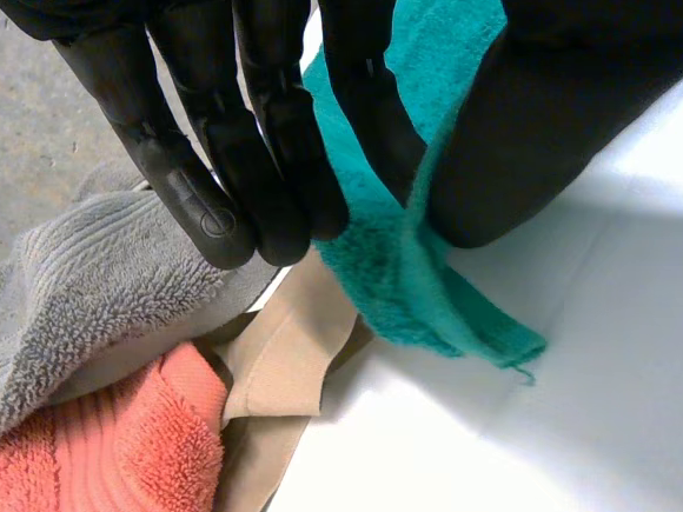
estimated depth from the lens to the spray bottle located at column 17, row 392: No spray bottle in view
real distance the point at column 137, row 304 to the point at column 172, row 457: 2.3 inches
